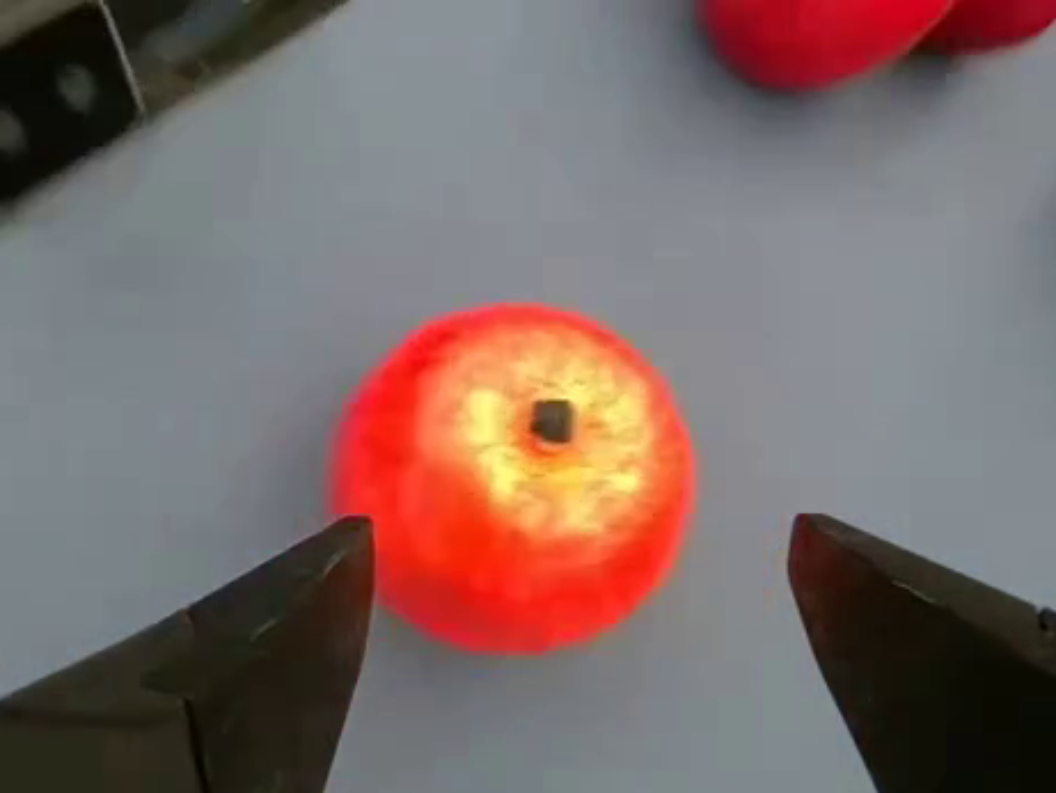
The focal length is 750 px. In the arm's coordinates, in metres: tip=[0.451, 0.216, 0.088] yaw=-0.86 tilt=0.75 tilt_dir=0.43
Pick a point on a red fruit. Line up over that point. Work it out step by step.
Red fruit: at (514, 468)
Where the gripper would land: (552, 560)
Gap right in the image: about -0.007 m
Gap up in the image: about 0.014 m
Image right, in the arm's axes = (cos(yaw), sin(yaw)) = (cos(-0.86), sin(-0.86)) = (0.652, -0.758)
Image up, in the arm's axes = (-sin(yaw), cos(yaw)) = (0.758, 0.652)
Move = gap right * image right + gap up * image up = -0.007 * (0.652, -0.758) + 0.014 * (0.758, 0.652) = (0.006, 0.014) m
New position = tip + move = (0.451, 0.216) + (0.006, 0.014) = (0.457, 0.230) m
Distance to move = sqrt(0.006^2 + 0.014^2) = 0.015 m
Already lined up (within 0.02 m)? 0.015 < 0.02, so yes
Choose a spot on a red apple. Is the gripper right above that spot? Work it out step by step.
Red apple: at (798, 44)
Where the gripper would land: (552, 560)
Gap right in the image: about 0.083 m
Gap up in the image: about 0.155 m
Image right, in the arm's axes = (cos(yaw), sin(yaw)) = (cos(-0.86), sin(-0.86)) = (0.652, -0.758)
Image up, in the arm's axes = (-sin(yaw), cos(yaw)) = (0.758, 0.652)
Move = gap right * image right + gap up * image up = 0.083 * (0.652, -0.758) + 0.155 * (0.758, 0.652) = (0.172, 0.038) m
New position = tip + move = (0.451, 0.216) + (0.172, 0.038) = (0.623, 0.254) m
Distance to move = sqrt(0.172^2 + 0.038^2) = 0.176 m
Lined up (within 0.02 m)? 0.176 >= 0.02, so no
